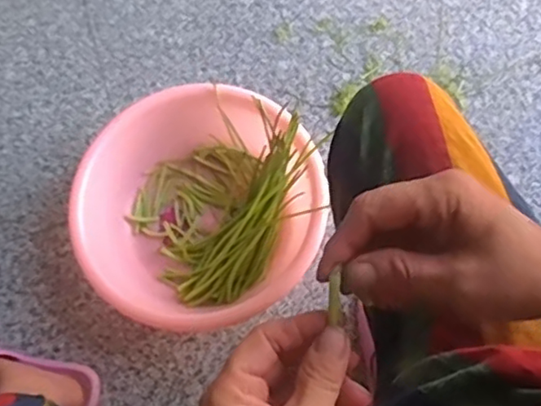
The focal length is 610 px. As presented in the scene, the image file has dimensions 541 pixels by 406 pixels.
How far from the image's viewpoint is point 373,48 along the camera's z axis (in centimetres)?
94.9

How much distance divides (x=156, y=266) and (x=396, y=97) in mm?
490

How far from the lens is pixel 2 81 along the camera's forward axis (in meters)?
0.981

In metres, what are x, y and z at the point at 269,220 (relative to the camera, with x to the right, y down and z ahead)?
(-0.001, 0.023, 0.798)

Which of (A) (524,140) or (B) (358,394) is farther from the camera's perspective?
(A) (524,140)

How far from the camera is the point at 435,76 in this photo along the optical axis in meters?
0.930

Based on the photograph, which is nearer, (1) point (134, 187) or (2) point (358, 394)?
(2) point (358, 394)

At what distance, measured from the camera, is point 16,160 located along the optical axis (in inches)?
36.86

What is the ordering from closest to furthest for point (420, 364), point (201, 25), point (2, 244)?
point (420, 364)
point (2, 244)
point (201, 25)

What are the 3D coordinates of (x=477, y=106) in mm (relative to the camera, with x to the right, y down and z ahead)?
(312, -145, 912)

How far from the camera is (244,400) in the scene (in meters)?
0.279

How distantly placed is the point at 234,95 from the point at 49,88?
13.11 inches

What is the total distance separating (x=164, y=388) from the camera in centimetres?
80.8

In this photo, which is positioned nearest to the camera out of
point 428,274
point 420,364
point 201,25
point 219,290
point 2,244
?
point 428,274

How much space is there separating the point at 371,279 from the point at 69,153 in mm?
744

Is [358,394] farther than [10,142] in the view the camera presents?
No

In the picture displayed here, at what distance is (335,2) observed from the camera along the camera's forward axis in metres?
0.991

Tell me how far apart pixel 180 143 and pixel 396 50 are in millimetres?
363

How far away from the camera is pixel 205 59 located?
96.6 cm

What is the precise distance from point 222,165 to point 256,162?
5.0 centimetres

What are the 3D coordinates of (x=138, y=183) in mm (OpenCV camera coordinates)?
(-189, -29, 887)

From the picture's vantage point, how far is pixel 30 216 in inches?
35.66

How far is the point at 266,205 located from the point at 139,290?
0.647 feet
